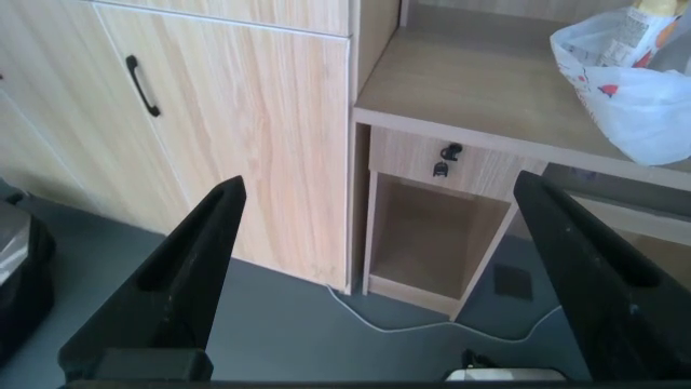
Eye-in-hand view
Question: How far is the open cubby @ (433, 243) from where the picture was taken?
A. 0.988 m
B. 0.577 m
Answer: A

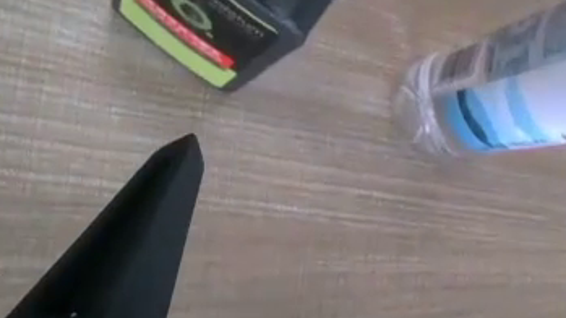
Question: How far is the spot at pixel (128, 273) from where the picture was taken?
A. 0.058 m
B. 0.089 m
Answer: B

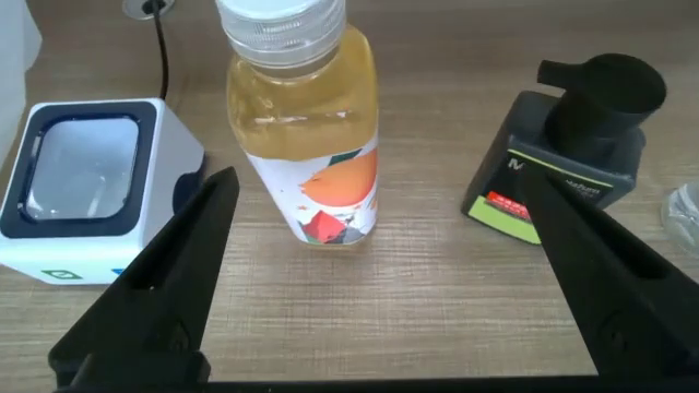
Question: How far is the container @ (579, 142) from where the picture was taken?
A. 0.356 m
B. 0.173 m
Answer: B

